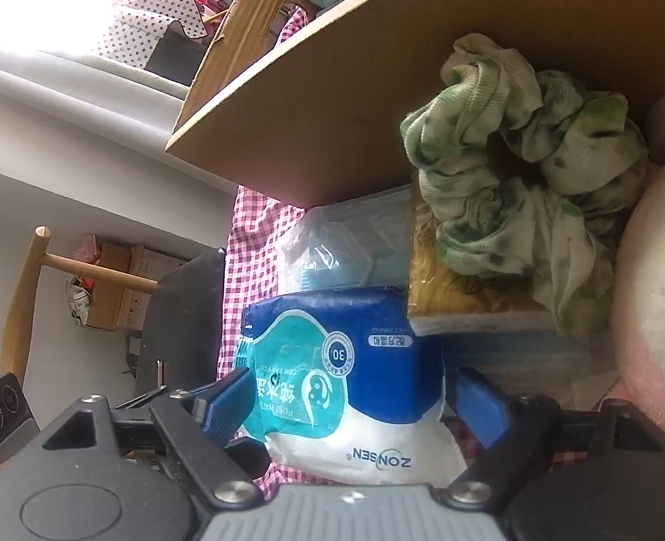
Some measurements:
Report the depth value at the wooden chair @ (x=23, y=310). Give it in centimetres. Format: JSON
Answer:
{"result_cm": 65.6}
Report the depth value at point (x=357, y=97). Give it in centimetres. Format: JSON
Answer:
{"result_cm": 14.0}
Report the depth value at point (x=527, y=224). Give it in centimetres. Format: JSON
Answer:
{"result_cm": 10.1}
